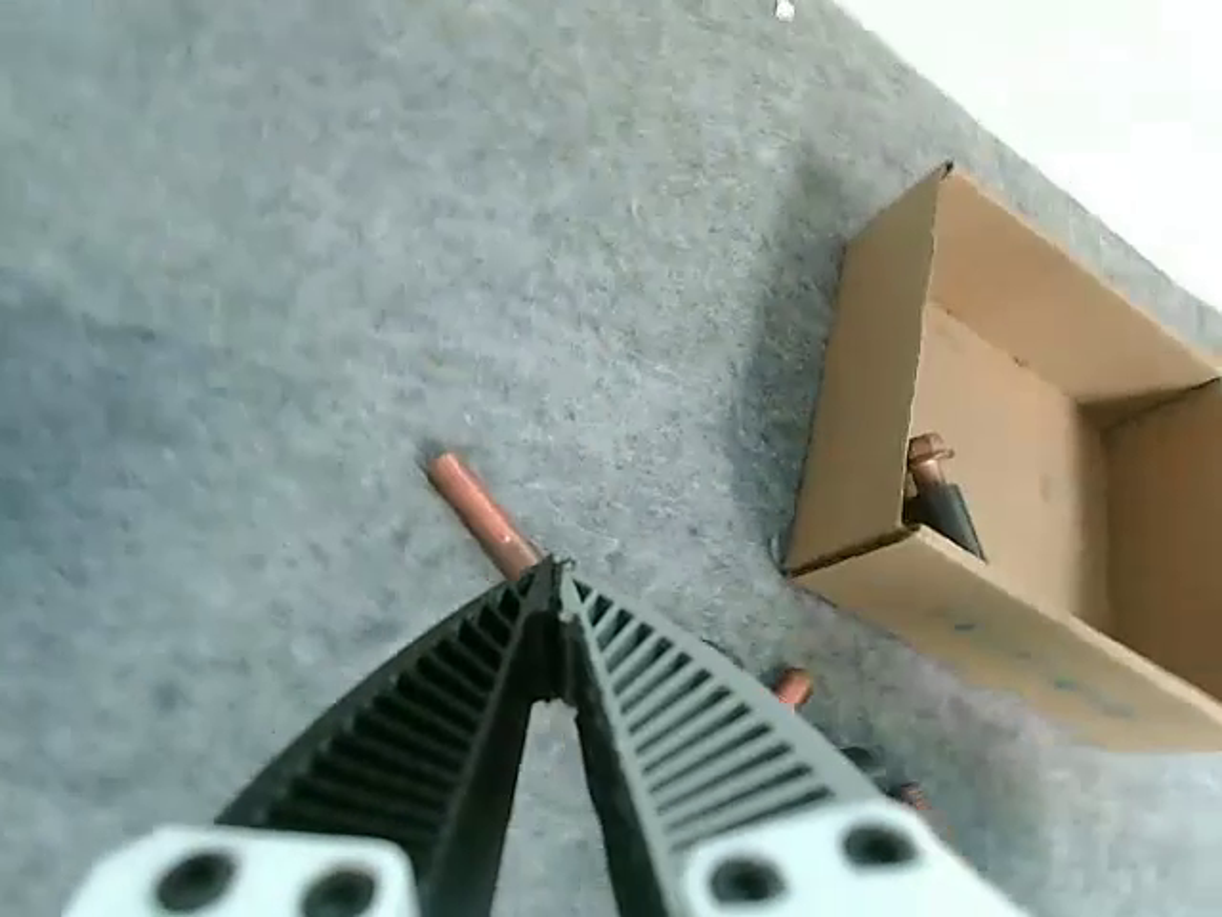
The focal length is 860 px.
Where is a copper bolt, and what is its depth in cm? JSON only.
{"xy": [927, 449], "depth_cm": 30.1}
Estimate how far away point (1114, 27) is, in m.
0.369
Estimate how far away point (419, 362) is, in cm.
22.6
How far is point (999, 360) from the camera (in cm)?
35.2
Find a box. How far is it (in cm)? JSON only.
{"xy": [1075, 411], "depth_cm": 36.7}
